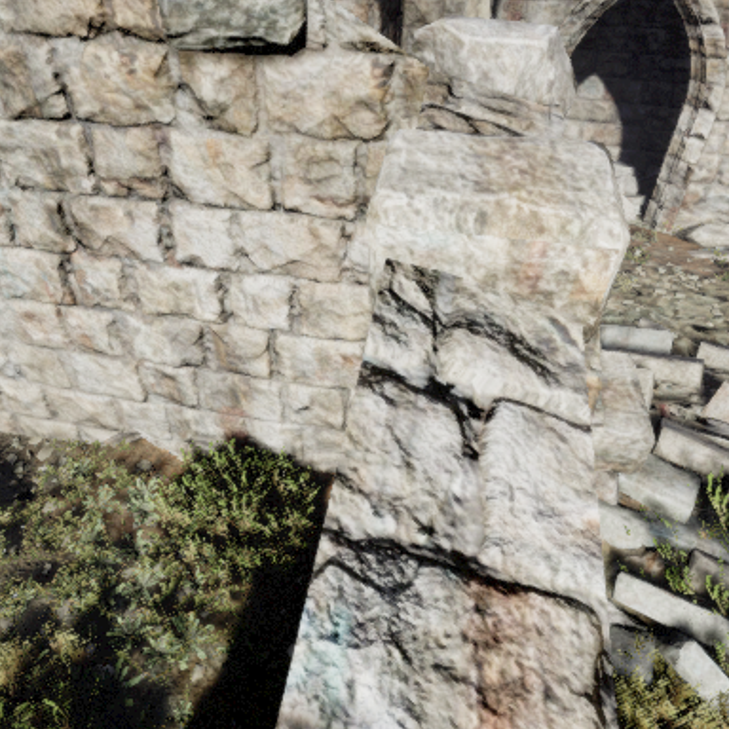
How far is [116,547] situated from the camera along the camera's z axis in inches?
186

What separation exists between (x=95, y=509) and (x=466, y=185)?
14.0 feet

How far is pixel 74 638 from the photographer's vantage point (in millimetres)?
4255

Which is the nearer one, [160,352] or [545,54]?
[545,54]

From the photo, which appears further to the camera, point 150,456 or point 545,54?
point 150,456

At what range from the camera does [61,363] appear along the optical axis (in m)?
4.68

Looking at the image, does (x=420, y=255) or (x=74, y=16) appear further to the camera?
(x=74, y=16)

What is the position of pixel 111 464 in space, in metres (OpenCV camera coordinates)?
(-2.23, 0.85, 5.27)

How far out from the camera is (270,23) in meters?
2.57

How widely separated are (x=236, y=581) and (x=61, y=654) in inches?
46.8

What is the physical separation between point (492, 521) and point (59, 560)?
425 centimetres

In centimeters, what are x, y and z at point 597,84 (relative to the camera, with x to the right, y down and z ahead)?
(398, -488, 1042)

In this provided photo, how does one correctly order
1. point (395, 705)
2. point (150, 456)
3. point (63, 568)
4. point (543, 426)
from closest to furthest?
point (395, 705)
point (543, 426)
point (63, 568)
point (150, 456)

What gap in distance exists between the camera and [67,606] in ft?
14.4

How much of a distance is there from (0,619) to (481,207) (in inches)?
176

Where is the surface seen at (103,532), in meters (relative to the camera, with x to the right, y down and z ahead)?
(-2.00, 1.25, 4.64)

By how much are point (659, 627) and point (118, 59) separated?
4.56 meters

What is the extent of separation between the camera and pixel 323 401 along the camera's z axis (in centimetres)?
453

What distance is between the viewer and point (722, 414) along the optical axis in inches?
201

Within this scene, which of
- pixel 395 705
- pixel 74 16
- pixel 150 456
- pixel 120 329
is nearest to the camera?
pixel 395 705

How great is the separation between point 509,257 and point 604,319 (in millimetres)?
4964

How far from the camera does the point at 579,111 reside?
35.5 feet

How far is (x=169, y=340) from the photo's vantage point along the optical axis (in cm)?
431
